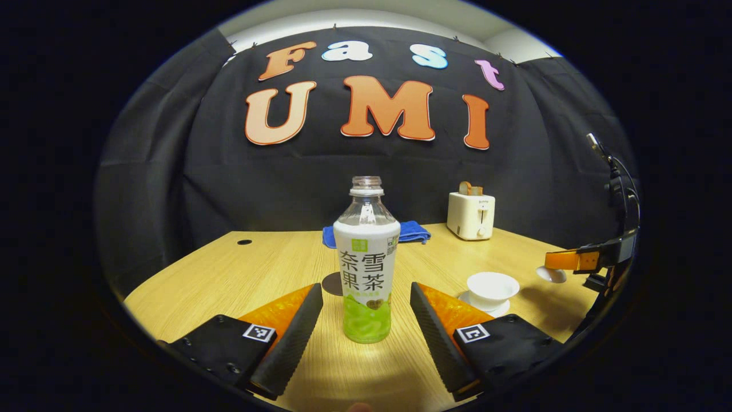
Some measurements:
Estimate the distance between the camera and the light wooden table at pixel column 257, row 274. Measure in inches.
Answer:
12.6 inches
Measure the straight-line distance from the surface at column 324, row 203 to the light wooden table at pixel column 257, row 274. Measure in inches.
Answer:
14.9 inches
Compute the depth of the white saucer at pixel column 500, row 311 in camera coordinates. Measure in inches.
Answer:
6.4 inches
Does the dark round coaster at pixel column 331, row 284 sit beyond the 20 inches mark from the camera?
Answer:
no
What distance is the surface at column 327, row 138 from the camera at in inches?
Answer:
23.4 inches
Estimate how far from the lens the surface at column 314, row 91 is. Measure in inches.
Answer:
21.5 inches
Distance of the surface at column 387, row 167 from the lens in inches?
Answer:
26.4 inches
